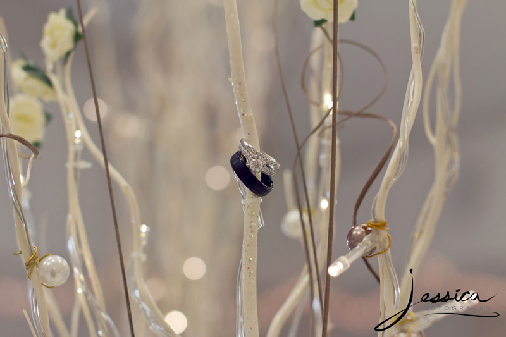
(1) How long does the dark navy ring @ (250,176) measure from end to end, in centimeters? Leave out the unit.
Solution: 2
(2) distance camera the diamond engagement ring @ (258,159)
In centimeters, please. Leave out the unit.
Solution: 30
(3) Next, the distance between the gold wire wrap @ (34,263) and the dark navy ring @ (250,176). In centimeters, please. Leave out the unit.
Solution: 11
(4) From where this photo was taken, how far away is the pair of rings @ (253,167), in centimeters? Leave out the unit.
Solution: 30
